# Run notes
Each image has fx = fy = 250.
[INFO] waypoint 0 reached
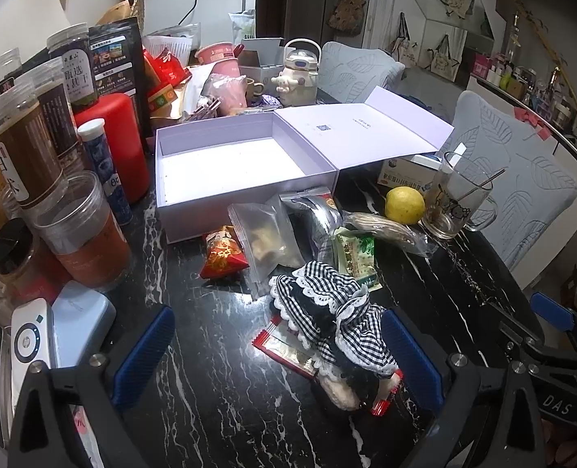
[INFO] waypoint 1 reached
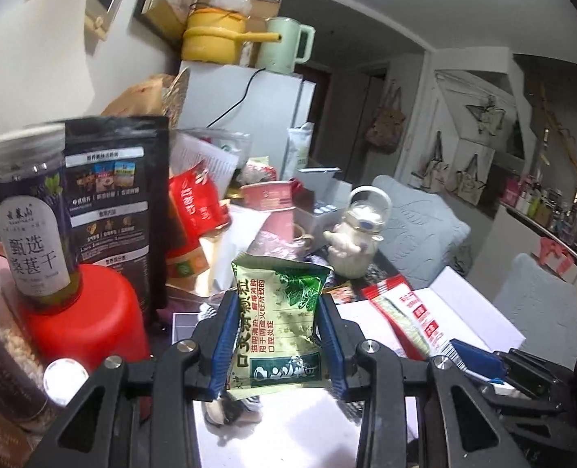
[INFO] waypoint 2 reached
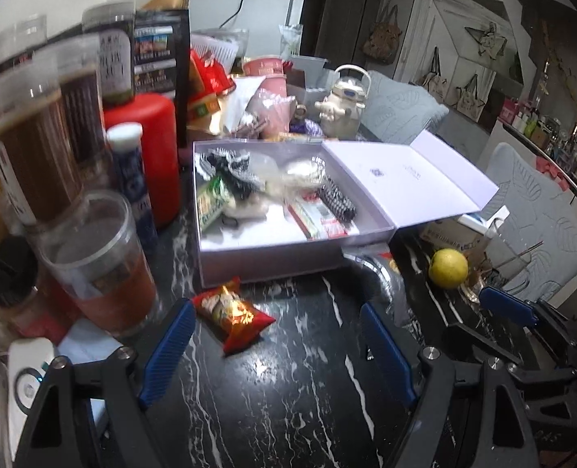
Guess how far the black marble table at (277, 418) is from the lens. 16.6 centimetres.
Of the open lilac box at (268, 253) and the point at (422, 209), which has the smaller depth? The open lilac box at (268, 253).
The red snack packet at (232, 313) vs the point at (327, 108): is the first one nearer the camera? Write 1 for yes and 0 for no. 1
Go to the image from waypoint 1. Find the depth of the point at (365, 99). 275.2 centimetres.
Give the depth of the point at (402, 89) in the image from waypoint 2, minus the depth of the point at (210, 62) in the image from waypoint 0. 28.3 centimetres.
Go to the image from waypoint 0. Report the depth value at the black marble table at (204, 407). 16.4 centimetres.
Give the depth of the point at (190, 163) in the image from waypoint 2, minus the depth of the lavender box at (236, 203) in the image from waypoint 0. 11.3 centimetres.
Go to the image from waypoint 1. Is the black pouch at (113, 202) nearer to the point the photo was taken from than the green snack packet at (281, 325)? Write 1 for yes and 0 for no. 0
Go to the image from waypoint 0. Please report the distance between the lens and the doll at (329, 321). 17.6 centimetres.
